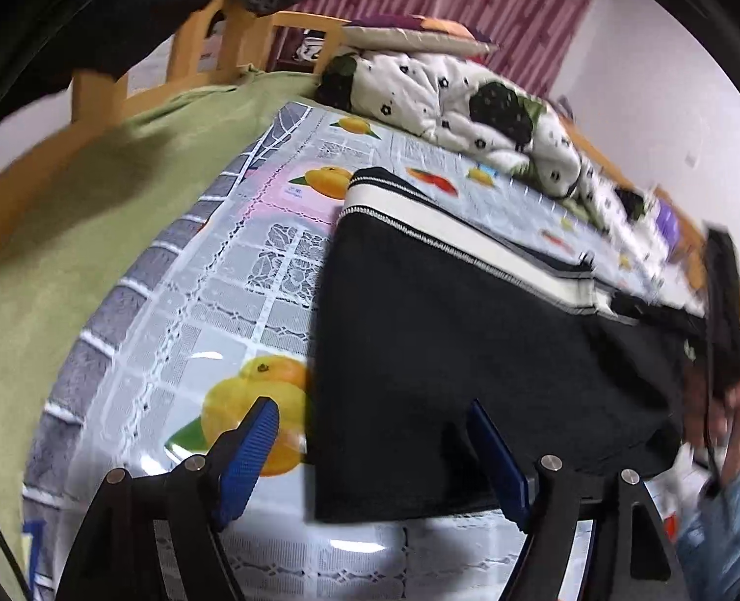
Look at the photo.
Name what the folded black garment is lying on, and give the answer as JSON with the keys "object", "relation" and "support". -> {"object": "folded black garment", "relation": "on", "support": "fruit-patterned plastic covering"}
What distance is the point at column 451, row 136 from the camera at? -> 58.0 centimeters
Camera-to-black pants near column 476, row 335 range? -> 18.4 centimeters
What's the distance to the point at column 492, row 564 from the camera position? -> 9.2 centimeters
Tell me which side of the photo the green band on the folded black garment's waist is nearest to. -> The band is white, not green.
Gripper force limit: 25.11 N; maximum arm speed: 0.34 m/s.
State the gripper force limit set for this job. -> 25.11 N
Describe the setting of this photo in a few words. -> a bedroom, on a bed
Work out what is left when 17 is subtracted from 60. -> Subtracting 17 from 60 leaves 43.
